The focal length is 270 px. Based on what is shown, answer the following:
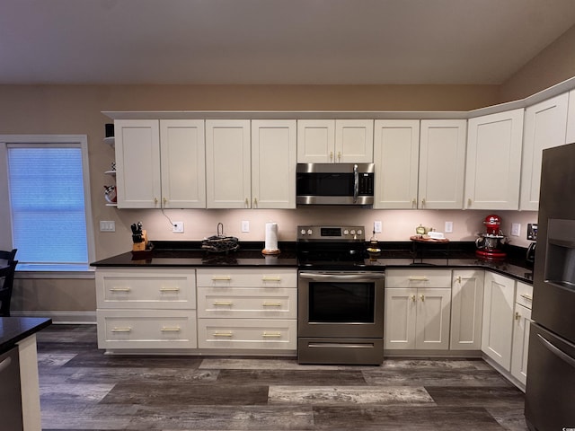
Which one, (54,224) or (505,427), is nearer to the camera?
(505,427)

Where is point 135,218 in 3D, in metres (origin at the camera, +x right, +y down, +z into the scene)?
(-1.78, 0.04, 3.15)

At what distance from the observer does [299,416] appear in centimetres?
188

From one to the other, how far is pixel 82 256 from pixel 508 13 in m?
4.86

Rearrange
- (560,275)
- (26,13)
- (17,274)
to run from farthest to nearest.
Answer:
(17,274)
(26,13)
(560,275)

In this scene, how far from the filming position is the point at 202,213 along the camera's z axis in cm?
312

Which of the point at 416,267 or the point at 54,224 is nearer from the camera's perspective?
the point at 416,267

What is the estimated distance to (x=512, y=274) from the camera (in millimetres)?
2145

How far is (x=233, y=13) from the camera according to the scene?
7.18 feet

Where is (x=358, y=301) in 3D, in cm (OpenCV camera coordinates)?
(64, 78, 244)

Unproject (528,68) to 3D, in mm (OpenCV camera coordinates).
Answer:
(2367, -1441, 2637)

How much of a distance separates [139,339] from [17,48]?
2.97 meters

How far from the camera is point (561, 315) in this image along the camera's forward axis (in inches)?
59.7

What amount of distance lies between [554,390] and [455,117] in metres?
2.30

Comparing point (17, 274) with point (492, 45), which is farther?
point (17, 274)

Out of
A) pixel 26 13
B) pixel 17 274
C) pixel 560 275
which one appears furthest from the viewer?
pixel 17 274

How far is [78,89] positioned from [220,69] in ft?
5.50

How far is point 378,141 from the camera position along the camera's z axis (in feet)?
8.97

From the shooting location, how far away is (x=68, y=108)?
120 inches

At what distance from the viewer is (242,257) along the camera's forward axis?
2754 mm

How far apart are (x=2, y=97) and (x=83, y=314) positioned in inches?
104

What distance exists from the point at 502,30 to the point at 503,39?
12 centimetres

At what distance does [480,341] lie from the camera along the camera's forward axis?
248 centimetres
